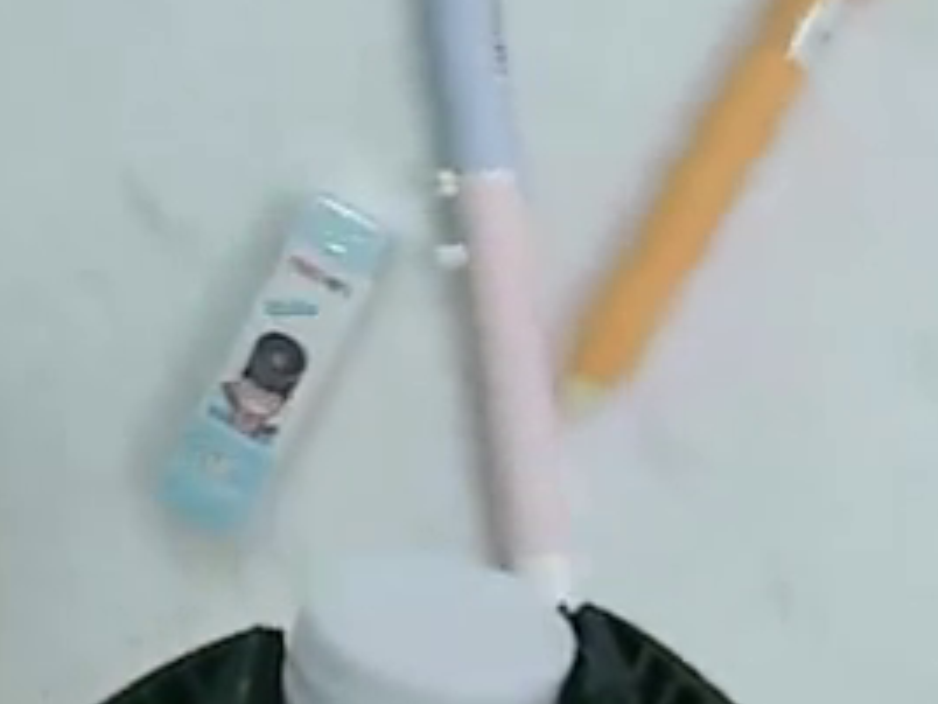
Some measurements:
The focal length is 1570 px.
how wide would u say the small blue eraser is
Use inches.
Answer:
0.7
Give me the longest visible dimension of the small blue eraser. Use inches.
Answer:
2.4
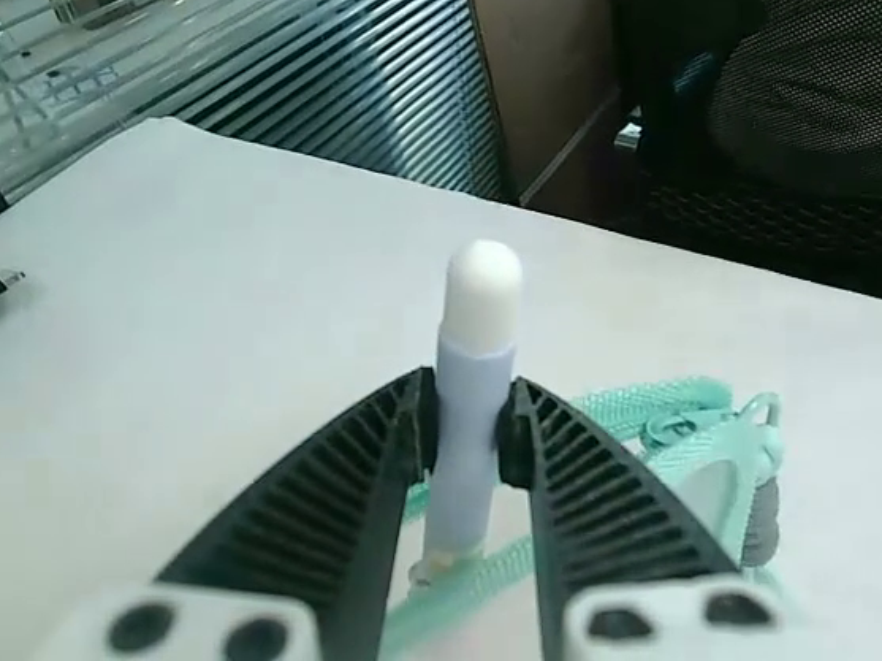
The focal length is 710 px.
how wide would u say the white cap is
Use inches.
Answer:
0.6
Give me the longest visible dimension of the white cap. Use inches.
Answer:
0.8
